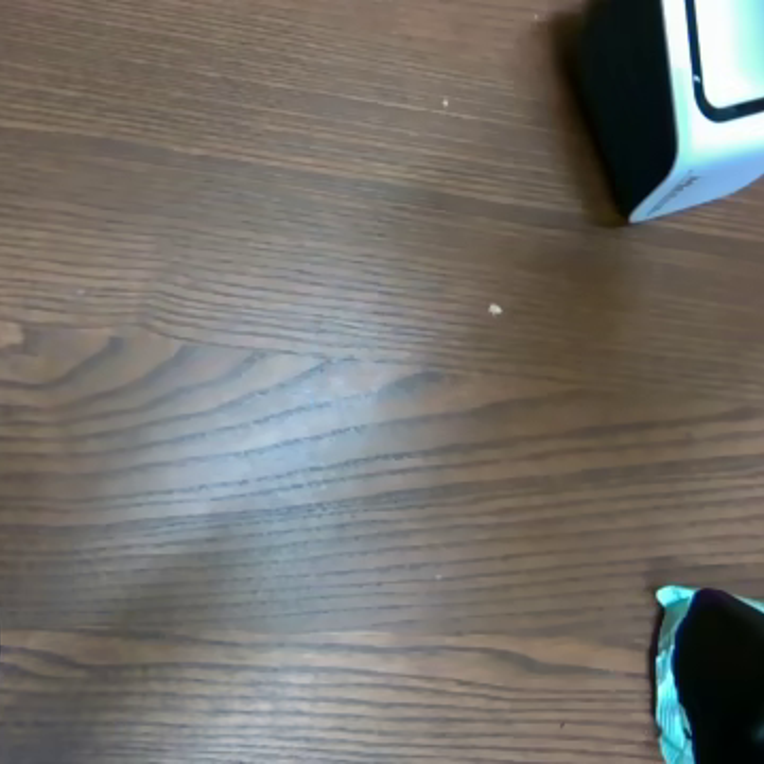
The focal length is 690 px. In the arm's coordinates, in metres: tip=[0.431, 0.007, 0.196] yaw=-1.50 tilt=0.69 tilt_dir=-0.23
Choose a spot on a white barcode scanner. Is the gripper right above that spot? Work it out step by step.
White barcode scanner: pixel (699, 66)
Where the gripper would land: (197, 555)
Error right in the image ≈ 0.207 m
Error up in the image ≈ 0.213 m
Image right, in the arm's axes = (cos(yaw), sin(yaw)) = (cos(-1.50), sin(-1.50)) = (0.071, -0.997)
Image up, in the arm's axes = (-sin(yaw), cos(yaw)) = (0.997, 0.071)
Move = error right · image right + error up · image up = 0.207 · (0.071, -0.997) + 0.213 · (0.997, 0.071) = (0.227, -0.191) m
Target = tip + move = (0.431, 0.007) + (0.227, -0.191) = (0.658, -0.184) m
Length of the move = √(0.227² + (-0.191)²) = 0.297 m
Lined up (within 0.02 m)? 0.297 ≥ 0.02, so no
